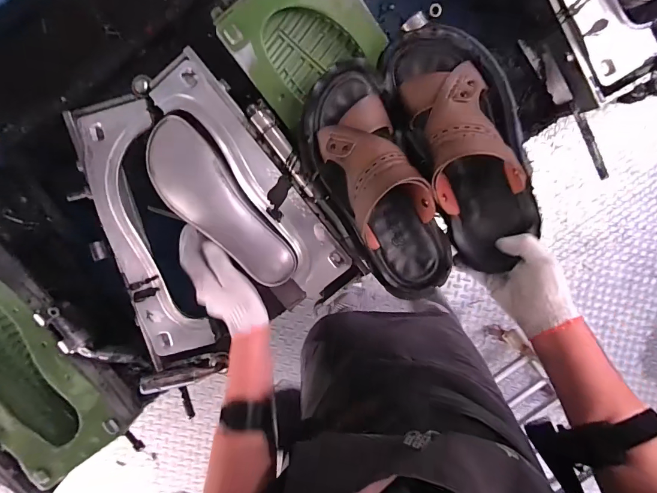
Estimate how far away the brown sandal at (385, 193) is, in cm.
43.9
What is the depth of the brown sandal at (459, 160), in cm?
41.4
